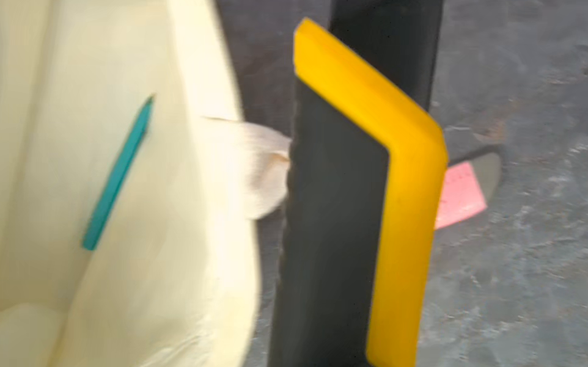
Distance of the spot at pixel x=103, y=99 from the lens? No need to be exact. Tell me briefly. Roughly 38 centimetres.
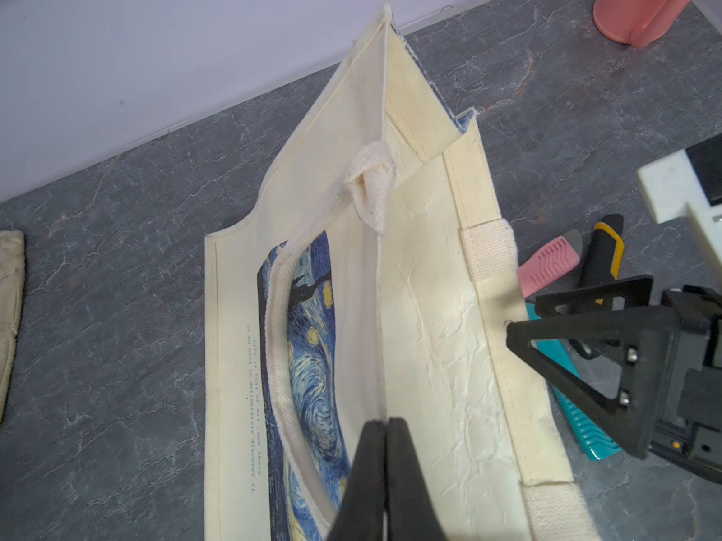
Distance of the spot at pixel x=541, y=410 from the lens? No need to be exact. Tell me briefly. Roughly 18 centimetres.
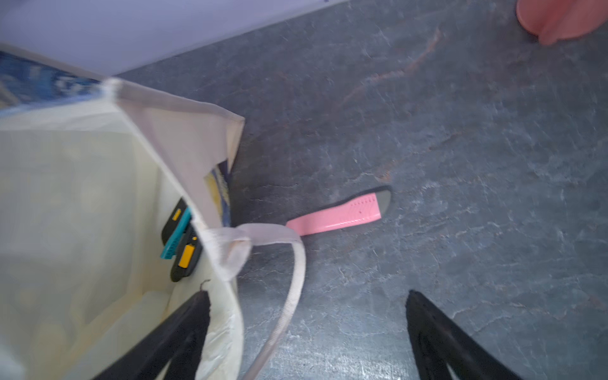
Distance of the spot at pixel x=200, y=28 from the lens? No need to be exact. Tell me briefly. Roughly 43 centimetres.
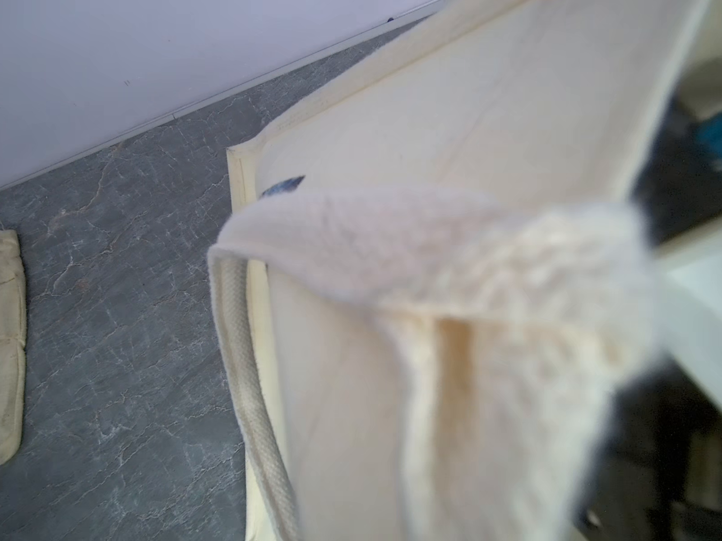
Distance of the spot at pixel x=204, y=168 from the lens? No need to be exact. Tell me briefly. Roughly 38 centimetres.
